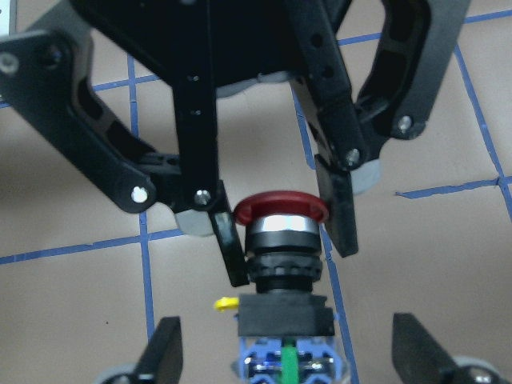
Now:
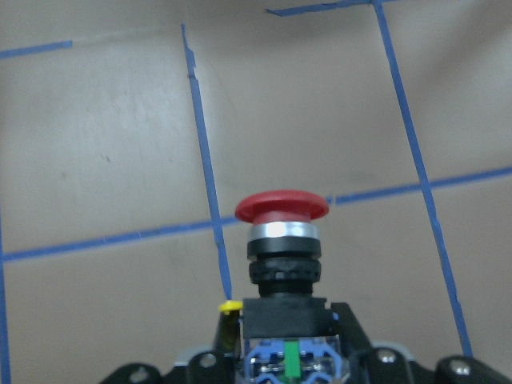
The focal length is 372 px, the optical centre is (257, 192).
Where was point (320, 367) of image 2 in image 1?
moved
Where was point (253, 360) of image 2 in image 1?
moved
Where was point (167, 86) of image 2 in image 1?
hidden
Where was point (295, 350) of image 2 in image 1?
moved
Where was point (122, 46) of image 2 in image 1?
hidden
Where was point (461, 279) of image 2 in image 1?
out of view
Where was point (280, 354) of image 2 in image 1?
moved
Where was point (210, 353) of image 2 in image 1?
on the gripper
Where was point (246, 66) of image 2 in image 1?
[379, 251]
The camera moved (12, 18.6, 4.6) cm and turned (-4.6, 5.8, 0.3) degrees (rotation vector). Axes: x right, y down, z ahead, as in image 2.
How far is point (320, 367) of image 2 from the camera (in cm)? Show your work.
Same point in image 1: it moved, so can't triangulate
Depth by eye ≈ 12.3 cm
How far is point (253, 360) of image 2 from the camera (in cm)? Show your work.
Same point in image 1: it moved, so can't triangulate
Depth by eye ≈ 12.3 cm
